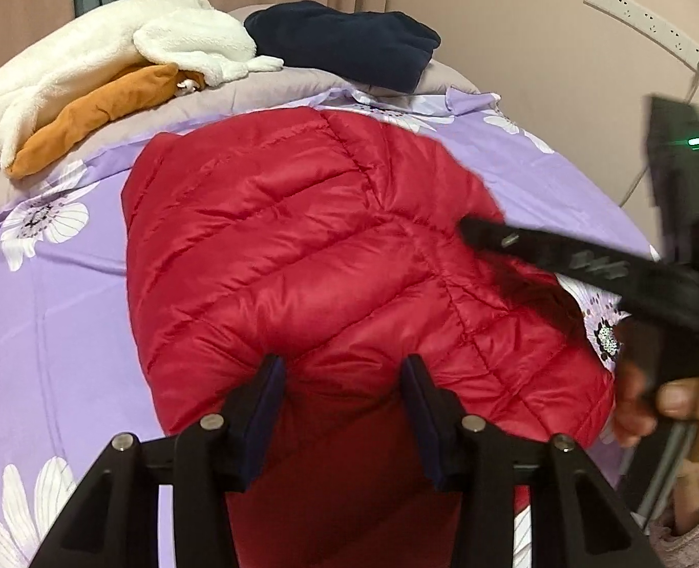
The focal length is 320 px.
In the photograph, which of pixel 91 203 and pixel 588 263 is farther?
pixel 91 203

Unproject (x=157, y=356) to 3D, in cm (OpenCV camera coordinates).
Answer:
(-8.7, 3.3, 12.1)

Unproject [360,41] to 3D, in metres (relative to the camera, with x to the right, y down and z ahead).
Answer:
(0.018, -0.399, 0.406)

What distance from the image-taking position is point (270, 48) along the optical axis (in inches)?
16.70

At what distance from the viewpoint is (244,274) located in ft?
0.401

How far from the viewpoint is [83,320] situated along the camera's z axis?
210 millimetres

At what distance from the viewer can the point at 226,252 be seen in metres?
0.128

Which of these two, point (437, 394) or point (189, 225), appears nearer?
point (437, 394)

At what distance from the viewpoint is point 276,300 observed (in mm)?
115

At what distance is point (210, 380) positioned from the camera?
4.43 inches

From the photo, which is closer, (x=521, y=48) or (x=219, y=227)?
(x=219, y=227)

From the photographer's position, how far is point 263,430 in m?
0.084

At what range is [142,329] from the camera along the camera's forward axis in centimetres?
12.9

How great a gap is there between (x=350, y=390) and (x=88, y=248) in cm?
33.0

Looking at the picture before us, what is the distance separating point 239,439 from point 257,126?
157mm

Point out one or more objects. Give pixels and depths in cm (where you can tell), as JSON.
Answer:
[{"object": "purple floral bedsheet", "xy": [66, 318]}, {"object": "red quilted puffer jacket", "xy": [327, 267], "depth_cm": 12.1}]

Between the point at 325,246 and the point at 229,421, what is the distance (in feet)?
0.250

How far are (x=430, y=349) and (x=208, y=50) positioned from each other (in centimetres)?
54.1
